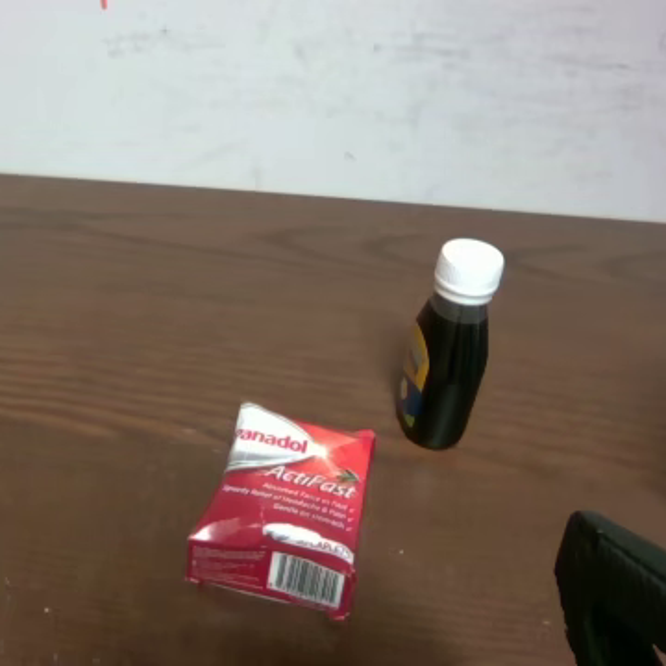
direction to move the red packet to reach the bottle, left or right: right
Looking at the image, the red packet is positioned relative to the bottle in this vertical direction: down.
